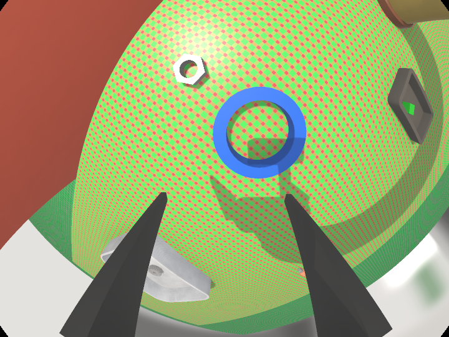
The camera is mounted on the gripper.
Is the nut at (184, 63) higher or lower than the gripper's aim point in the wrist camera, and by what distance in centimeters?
up: 10.3
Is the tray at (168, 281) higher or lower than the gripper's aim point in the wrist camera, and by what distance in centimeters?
down: 37.1
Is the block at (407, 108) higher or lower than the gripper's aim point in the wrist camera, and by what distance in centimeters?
up: 9.1
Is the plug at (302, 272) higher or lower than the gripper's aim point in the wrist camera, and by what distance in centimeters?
down: 28.8
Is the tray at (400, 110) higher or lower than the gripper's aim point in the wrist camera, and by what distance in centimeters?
up: 8.4
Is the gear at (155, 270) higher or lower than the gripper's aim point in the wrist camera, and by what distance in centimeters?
down: 29.0
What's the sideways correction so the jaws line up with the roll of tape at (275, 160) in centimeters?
right: 6.0
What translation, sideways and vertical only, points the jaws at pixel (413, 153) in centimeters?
right: 37.8 and up: 1.4
